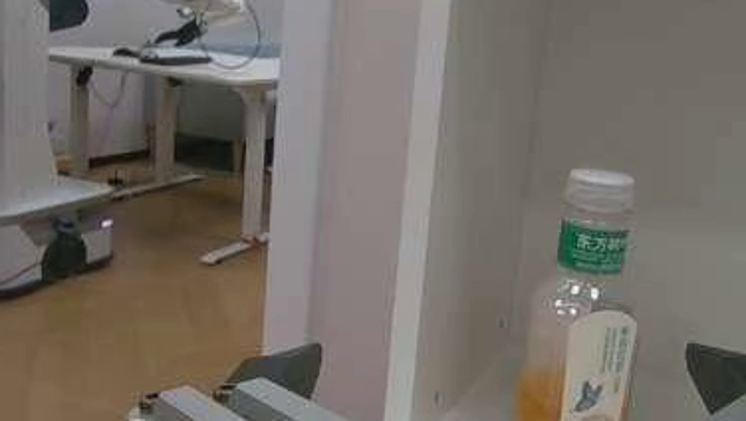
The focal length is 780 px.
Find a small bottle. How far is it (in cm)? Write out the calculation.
Position in the image: (584, 332)
Opposite edges: (535, 293), (627, 306)
Apparent size = sqrt((627 - 535)^2 + (306 - 293)^2) = 93 px
True size: about 5.5 cm
Distance from the camera = focal length * true size / apparent size = 780 * 5.5 / 93 = 46.1 cm
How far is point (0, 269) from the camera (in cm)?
241.1
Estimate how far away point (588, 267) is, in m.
0.461
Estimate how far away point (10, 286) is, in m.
2.464
